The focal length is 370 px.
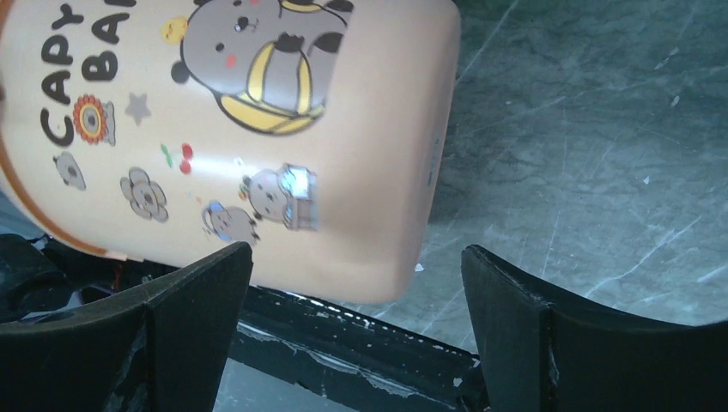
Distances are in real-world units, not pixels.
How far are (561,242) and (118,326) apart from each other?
0.355 metres

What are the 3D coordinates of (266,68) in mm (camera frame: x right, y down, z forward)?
(-46, -60, 164)

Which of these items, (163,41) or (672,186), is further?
(672,186)

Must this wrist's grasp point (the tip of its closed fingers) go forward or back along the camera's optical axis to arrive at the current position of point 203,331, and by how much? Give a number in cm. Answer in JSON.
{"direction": "back", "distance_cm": 3.9}

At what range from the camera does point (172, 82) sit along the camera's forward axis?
17.3cm

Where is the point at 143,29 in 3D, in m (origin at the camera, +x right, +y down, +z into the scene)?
(-0.110, -0.085, 0.179)

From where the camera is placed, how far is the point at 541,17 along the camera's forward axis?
1.042 feet

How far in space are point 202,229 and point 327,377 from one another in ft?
1.023

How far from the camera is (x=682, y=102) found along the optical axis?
0.301 metres

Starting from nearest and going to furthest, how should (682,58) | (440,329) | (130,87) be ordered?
(130,87) < (682,58) < (440,329)

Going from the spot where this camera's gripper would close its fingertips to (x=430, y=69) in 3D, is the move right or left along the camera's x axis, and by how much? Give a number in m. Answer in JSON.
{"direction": "right", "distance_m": 0.031}

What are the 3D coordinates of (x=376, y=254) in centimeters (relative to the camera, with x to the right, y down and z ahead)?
(0.3, 2.4, 18.2)

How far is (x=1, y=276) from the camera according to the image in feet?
1.197

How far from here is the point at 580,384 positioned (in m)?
0.066

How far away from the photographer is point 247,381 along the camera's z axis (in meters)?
0.473

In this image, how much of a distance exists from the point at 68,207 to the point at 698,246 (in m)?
0.468

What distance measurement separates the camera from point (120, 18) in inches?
7.17

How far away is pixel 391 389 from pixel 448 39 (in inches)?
14.90

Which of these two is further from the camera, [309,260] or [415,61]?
[309,260]

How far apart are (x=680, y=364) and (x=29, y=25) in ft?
0.925

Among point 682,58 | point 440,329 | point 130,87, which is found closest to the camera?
point 130,87

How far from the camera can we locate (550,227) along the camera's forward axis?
1.134 ft

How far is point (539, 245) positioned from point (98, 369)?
1.158ft

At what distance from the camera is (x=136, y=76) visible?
0.177 m

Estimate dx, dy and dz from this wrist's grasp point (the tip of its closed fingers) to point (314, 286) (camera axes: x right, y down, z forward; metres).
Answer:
(-0.025, 0.026, 0.053)

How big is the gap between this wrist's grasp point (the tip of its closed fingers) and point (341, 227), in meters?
0.029

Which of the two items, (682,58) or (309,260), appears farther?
(682,58)
